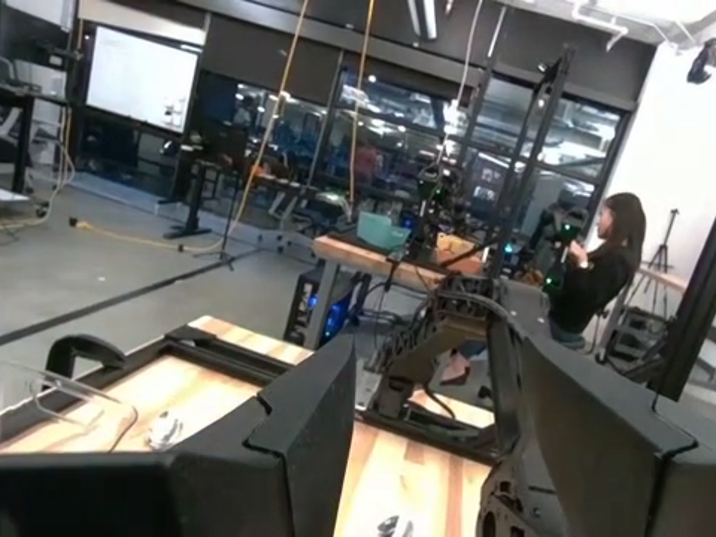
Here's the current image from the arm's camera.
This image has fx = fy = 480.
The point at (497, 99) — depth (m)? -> 4.512 metres.
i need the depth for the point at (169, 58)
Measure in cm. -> 474.9 centimetres.
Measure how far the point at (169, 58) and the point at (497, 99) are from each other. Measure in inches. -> 124.1 inches.
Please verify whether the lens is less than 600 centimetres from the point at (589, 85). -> Yes.
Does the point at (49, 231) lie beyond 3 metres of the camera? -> Yes.
